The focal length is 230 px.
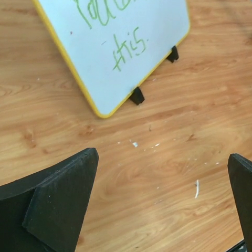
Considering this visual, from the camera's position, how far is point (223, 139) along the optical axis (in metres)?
0.449

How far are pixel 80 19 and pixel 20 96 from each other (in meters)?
0.175

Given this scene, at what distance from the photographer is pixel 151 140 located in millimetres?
417

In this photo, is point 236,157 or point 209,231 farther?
point 209,231

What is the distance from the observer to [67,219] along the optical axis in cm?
11.1

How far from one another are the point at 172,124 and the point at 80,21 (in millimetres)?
240

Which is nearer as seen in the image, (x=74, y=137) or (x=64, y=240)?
(x=64, y=240)

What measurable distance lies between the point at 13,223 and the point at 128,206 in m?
0.301

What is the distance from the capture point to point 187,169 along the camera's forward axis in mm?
404

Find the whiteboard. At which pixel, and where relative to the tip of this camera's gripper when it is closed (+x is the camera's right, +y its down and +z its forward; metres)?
(159, 23), offset (0.043, -0.222, 0.296)

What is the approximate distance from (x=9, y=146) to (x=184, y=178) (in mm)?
285

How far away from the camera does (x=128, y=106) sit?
0.442m

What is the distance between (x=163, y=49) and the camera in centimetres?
47.3

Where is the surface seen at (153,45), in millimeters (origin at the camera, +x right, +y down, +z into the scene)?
(55, -158, 444)

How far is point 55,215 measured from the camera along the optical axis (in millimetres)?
100

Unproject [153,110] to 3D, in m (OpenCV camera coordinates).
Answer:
(0.056, -0.032, 0.449)

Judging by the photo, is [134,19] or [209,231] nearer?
[209,231]

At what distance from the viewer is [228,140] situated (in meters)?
0.450
